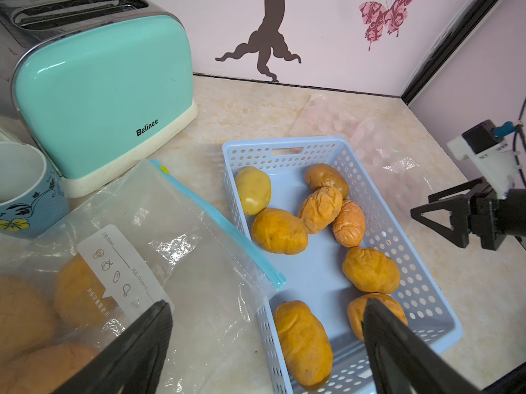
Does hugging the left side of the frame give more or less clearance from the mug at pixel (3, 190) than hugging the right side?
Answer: Less
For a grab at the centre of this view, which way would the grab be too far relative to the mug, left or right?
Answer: Right
